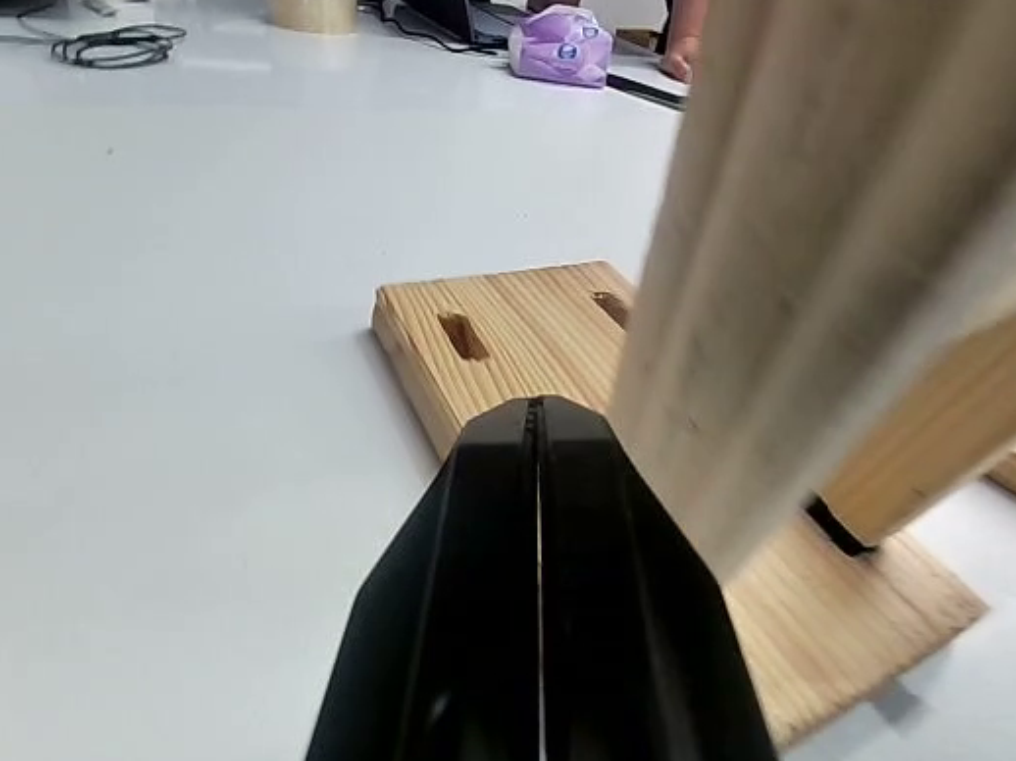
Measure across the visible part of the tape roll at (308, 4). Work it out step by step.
Physical size ≈ 11.0 cm
Edges: (268, 3), (356, 8)
Size in the image = sqrt((356 - 268)^2 + (8 - 3)^2) = 88 px
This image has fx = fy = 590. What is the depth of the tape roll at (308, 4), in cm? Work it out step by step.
Depth = focal length * physical size / size in the image = 590 * 11.0 / 88 = 73.8 cm
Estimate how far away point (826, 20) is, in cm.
8.0
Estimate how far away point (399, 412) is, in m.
0.247
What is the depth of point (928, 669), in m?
0.193
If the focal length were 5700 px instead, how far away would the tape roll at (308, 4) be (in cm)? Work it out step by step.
Depth = focal length * physical size / size in the image = 5700 * 11.0 / 88 = 712.5 cm
